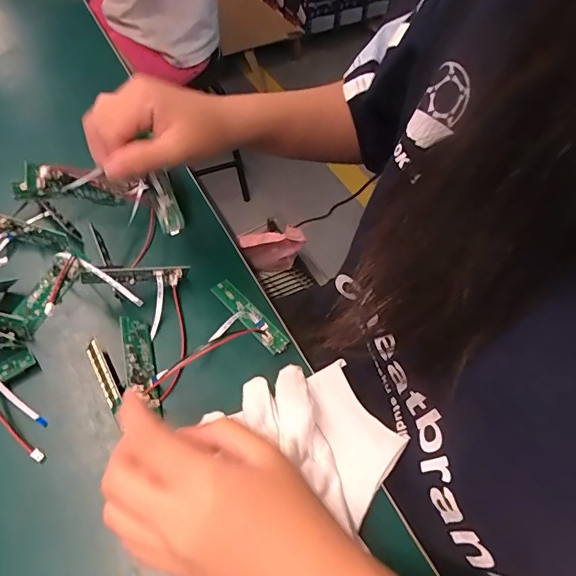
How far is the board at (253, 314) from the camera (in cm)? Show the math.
Endpoints: (217, 284), (284, 351)
Physical size ≈ 7.7 cm
Size in the image = sqrt((284 - 217)^2 + (351 - 284)^2) = 95 px
Focal length ≈ 430 px
Depth = focal length * physical size / size in the image = 430 * 7.7 / 95 = 34.9 cm
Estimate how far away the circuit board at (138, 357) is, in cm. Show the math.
Endpoints: (135, 319), (144, 389)
Physical size ≈ 5.2 cm
Size in the image = sqrt((144 - 135)^2 + (389 - 319)^2) = 71 px
Depth = focal length * physical size / size in the image = 430 * 5.2 / 71 = 31.5 cm
